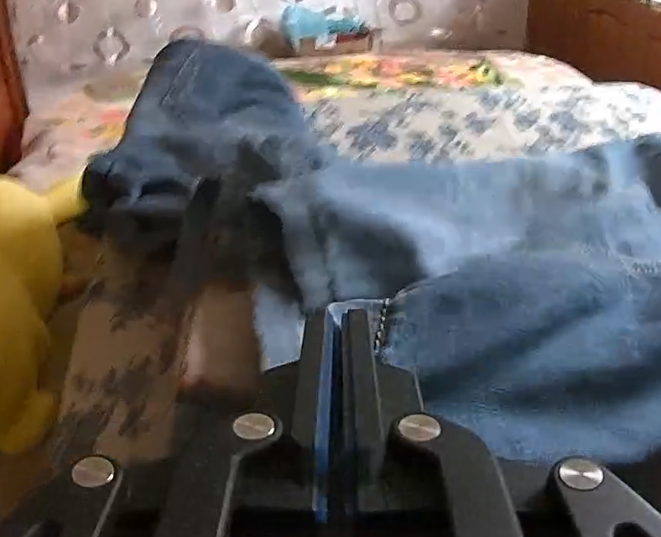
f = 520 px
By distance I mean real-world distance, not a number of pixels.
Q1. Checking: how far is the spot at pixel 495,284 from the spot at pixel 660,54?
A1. Approx. 172.7 cm.

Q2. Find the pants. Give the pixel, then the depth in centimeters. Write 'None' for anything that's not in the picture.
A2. 561,308, 18.4 cm

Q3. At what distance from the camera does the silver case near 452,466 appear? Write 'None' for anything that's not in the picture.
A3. None

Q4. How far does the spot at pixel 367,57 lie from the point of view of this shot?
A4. Approx. 141.3 cm.

